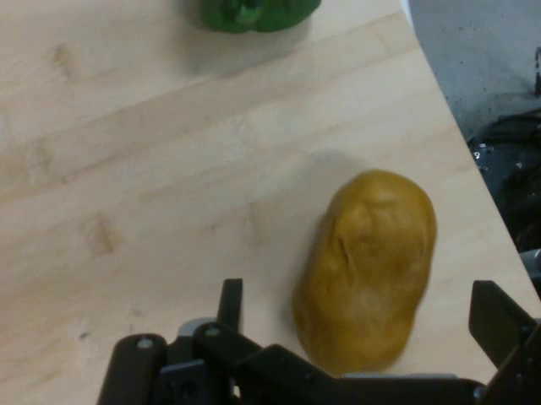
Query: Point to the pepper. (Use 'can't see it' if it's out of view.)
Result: (258, 13)
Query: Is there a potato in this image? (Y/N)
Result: Y
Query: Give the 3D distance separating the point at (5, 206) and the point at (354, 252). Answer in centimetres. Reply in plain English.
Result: The 3D distance between the point at (5, 206) and the point at (354, 252) comes to 18.4 cm.
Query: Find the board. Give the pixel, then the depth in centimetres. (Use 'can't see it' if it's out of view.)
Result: (168, 186), 27.4 cm
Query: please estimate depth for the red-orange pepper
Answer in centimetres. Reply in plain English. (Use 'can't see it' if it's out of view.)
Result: can't see it
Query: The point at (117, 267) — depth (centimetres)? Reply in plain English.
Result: From the lens, the point at (117, 267) is about 26.6 cm away.
